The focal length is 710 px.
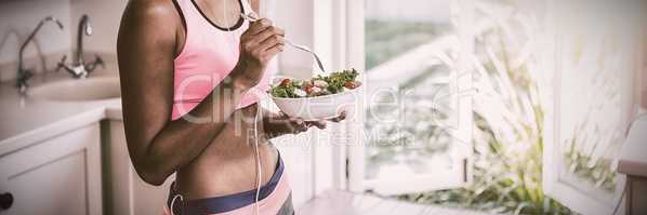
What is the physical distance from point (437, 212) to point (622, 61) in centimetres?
98

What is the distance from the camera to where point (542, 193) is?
11.8ft

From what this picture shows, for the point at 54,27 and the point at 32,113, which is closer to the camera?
the point at 32,113

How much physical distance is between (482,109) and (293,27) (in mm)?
1241

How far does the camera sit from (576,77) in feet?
9.73

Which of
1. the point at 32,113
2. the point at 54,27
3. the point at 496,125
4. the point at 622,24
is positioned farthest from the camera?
the point at 496,125

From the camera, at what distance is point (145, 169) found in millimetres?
1224

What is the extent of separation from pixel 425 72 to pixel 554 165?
0.72 m

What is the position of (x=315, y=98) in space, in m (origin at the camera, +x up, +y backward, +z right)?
(0.02, -1.40, -0.02)

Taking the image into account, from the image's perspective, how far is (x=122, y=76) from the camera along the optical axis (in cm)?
114

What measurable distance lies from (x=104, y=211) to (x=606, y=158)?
6.89ft

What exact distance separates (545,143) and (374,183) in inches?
30.6

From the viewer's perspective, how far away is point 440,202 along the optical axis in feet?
11.9

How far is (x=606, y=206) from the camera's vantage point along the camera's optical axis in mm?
2918

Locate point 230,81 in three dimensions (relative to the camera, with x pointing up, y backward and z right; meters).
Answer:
(0.04, -1.17, -0.15)

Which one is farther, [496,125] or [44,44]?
[496,125]

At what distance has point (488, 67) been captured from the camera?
3776 millimetres

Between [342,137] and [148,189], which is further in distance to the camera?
[342,137]

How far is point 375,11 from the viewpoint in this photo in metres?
3.03

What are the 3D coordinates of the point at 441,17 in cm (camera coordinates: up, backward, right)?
(39, -309, 52)

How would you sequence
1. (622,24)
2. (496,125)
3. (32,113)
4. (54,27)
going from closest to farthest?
(32,113) < (54,27) < (622,24) < (496,125)

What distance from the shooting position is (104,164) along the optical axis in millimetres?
2107

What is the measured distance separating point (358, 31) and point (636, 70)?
3.72ft
